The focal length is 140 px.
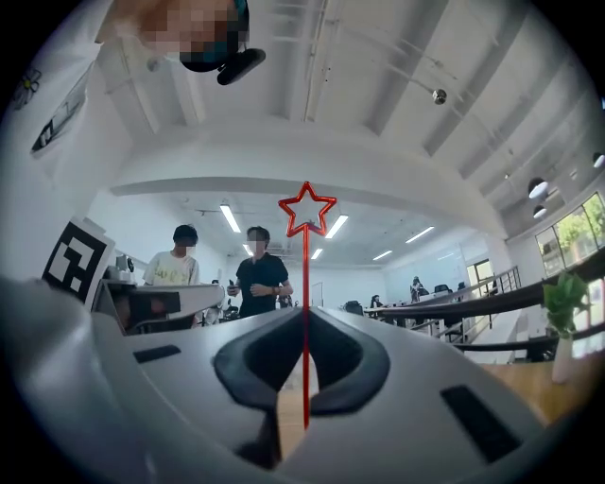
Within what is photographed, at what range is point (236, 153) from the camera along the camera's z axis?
1.306 metres

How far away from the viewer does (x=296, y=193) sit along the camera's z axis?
1421 millimetres

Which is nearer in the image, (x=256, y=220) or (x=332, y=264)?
(x=256, y=220)

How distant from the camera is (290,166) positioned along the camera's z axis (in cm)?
132.8

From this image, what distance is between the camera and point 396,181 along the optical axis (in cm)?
156.2

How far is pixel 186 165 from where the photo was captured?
45.69 inches

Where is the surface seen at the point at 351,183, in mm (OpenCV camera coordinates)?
(473, -571, 1377)

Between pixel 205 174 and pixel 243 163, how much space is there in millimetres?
391

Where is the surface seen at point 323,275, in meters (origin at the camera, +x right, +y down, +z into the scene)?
(0.832, 1.635, 6.247)

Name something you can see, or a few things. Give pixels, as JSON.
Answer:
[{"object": "thin red star stick", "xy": [305, 312]}]

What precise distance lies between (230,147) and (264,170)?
584mm

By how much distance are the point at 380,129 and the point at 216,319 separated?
5266mm

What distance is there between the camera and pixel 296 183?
4.275ft

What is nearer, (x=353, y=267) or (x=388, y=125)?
(x=388, y=125)

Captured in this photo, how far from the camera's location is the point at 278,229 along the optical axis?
188.31 inches

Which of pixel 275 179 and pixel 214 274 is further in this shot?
pixel 214 274

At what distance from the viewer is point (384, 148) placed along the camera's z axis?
1.833 meters

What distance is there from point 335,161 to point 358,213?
2974mm
